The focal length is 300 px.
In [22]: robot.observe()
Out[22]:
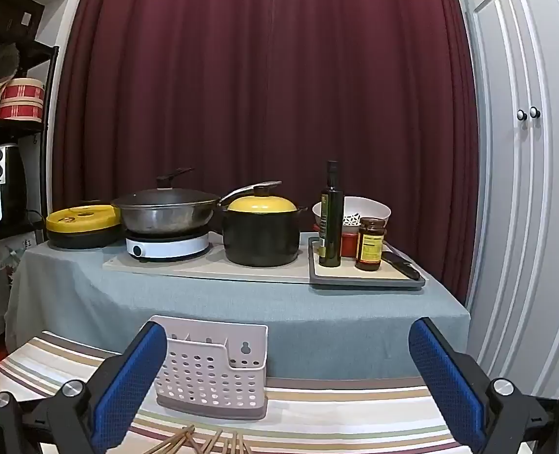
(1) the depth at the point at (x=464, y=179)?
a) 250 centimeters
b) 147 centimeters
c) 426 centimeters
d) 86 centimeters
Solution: d) 86 centimeters
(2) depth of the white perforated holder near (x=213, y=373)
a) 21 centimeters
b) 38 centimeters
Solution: b) 38 centimeters
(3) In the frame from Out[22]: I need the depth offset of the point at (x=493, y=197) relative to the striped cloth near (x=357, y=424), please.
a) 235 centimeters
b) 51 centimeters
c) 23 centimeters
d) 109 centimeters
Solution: b) 51 centimeters
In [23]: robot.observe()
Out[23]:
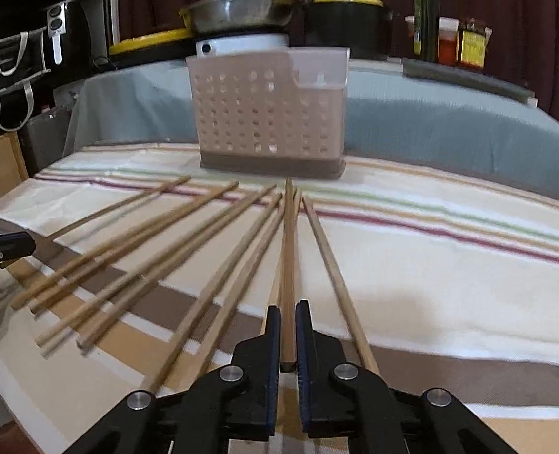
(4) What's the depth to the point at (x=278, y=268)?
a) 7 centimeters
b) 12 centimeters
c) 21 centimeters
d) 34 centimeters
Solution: c) 21 centimeters
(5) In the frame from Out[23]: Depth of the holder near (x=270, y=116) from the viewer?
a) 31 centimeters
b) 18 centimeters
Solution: a) 31 centimeters
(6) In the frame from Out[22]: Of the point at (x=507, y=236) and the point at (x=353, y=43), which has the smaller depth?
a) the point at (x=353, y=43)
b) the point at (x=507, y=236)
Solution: b) the point at (x=507, y=236)
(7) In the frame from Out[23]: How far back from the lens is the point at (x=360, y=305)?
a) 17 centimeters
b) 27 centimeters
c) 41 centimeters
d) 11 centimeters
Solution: a) 17 centimeters
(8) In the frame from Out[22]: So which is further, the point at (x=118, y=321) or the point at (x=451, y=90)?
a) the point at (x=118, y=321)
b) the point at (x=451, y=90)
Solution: b) the point at (x=451, y=90)
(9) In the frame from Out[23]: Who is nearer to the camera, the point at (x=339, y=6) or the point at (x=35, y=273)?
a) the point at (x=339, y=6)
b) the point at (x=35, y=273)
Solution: b) the point at (x=35, y=273)
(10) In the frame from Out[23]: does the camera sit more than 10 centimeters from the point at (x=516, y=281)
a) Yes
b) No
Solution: a) Yes
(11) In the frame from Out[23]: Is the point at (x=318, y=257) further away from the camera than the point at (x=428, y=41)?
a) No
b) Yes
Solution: a) No
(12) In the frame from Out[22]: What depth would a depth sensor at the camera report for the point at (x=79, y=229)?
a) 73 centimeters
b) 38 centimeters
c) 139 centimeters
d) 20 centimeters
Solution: a) 73 centimeters
